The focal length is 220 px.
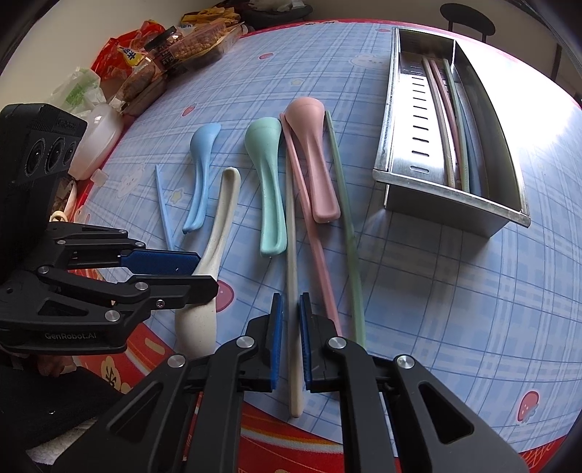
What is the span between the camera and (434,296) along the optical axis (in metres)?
0.108

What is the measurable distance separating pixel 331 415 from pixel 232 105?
320 millimetres

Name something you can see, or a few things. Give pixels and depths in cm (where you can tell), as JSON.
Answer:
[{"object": "white lid", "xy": [95, 142]}, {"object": "steel utensil tray", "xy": [400, 127], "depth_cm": 15.3}]

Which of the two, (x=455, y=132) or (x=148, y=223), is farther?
(x=148, y=223)

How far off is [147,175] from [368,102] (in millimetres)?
277

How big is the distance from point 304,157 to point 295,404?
0.174m

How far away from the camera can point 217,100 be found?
257 millimetres

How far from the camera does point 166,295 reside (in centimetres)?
9.8

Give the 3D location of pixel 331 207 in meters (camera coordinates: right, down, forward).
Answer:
(0.026, -0.021, 0.133)

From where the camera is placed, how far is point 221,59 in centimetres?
34.4

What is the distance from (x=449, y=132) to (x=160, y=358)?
312mm

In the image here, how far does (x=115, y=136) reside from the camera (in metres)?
0.350

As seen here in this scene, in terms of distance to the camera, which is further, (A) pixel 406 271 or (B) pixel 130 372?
(B) pixel 130 372

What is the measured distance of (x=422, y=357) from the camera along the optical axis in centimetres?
9.8

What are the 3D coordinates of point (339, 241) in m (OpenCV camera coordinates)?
(0.031, 0.000, 0.138)

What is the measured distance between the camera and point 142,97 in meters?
0.336

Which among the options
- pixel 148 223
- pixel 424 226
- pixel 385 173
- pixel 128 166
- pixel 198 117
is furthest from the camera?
pixel 128 166

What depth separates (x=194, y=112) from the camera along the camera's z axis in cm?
26.5
